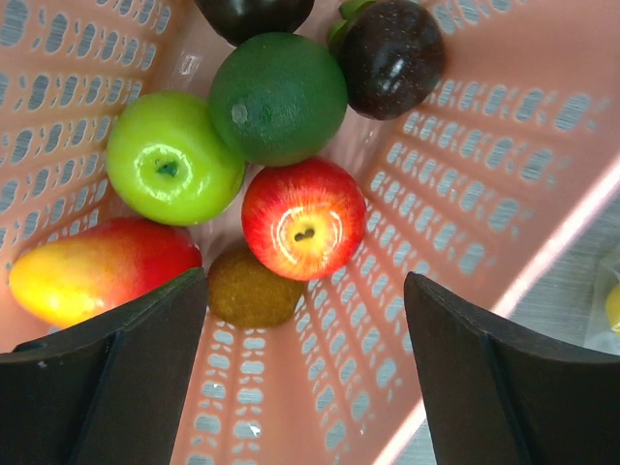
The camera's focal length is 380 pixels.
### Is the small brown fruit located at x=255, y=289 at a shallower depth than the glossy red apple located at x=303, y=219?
No.

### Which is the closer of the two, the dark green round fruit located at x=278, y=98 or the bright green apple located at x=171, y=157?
The dark green round fruit, I think.

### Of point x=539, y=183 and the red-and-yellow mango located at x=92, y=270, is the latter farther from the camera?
Yes.

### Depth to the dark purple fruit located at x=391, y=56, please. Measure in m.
That's 0.199 m.

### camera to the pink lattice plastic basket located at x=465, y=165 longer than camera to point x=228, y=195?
No.

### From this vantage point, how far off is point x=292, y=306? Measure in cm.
It's roughly 27.3 cm from the lens.

